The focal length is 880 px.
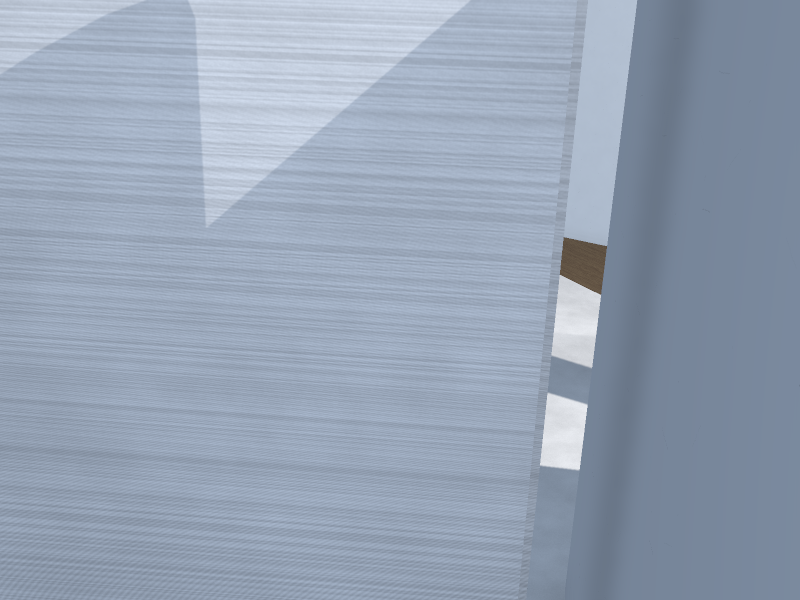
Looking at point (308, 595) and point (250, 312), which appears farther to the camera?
point (308, 595)

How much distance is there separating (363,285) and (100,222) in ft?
0.272

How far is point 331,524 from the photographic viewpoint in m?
0.305

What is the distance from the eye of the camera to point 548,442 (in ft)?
2.345

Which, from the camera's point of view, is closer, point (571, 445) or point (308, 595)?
point (308, 595)

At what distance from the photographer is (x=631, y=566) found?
0.852 ft

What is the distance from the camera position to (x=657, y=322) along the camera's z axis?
0.830 ft

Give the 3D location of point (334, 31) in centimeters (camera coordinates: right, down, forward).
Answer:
(-1.8, -7.5, 24.5)

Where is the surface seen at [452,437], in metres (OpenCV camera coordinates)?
(0.017, 0.045, 0.289)

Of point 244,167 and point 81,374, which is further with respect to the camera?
point 81,374

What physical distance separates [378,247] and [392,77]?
0.051m

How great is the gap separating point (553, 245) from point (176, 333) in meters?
0.122

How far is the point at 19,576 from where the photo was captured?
0.323 metres

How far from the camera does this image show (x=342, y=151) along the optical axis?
10.12 inches

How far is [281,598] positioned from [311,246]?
0.441 feet

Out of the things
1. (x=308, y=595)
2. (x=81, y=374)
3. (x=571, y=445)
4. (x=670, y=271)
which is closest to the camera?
(x=670, y=271)

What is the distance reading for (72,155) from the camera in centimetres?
26.3

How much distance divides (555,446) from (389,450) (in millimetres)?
441

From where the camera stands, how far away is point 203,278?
275 millimetres

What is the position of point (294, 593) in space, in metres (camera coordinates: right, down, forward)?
(-0.038, 0.105, 0.317)

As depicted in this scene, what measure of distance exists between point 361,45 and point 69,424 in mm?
160

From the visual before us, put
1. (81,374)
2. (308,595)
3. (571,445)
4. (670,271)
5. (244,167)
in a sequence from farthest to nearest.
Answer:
(571,445), (308,595), (81,374), (244,167), (670,271)

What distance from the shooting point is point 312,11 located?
0.243m
